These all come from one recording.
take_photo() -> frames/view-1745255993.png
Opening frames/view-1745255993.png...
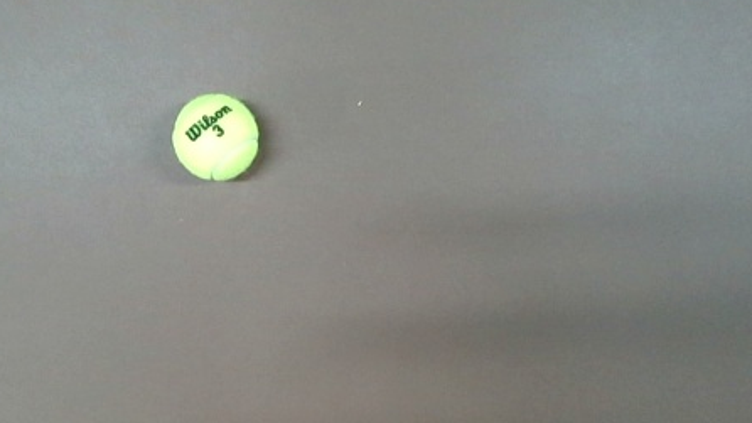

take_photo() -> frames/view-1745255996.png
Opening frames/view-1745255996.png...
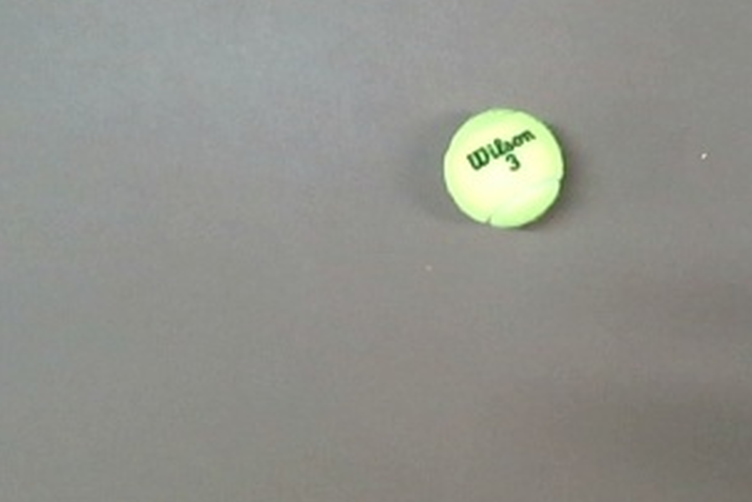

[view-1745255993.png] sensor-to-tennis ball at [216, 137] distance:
501 millimetres
